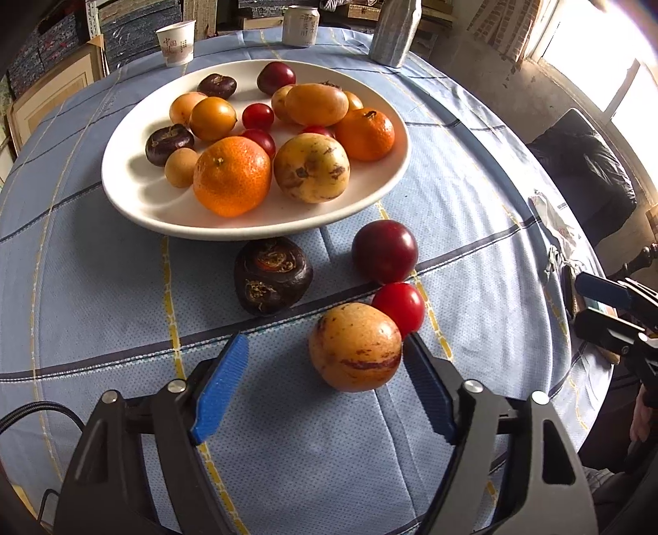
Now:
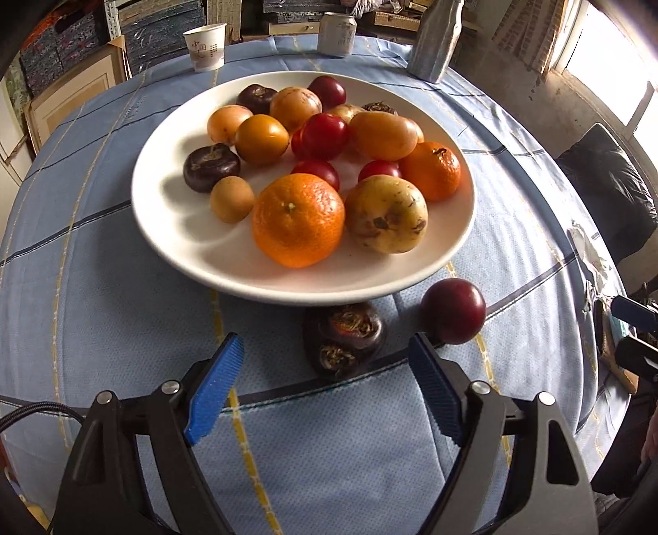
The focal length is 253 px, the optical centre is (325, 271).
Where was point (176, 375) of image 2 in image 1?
[130, 323]
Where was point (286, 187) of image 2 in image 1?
[218, 146]
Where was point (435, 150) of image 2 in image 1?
[366, 113]
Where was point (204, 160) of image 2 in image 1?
[162, 138]
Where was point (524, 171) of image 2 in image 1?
[479, 142]
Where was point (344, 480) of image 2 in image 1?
[279, 427]
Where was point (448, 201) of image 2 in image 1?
[382, 160]
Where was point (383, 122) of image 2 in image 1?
[313, 91]
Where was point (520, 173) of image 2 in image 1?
[474, 143]
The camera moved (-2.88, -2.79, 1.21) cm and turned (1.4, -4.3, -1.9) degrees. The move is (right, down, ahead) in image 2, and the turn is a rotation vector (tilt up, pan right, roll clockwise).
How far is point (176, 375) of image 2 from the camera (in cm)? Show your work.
Match in image 1: (130, 323)
Lens distortion: too large to triangulate
Estimated depth ≈ 11.6 cm
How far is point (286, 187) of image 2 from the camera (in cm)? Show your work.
Match in image 1: (218, 146)
Lens distortion: too large to triangulate
Estimated depth ≈ 11.0 cm
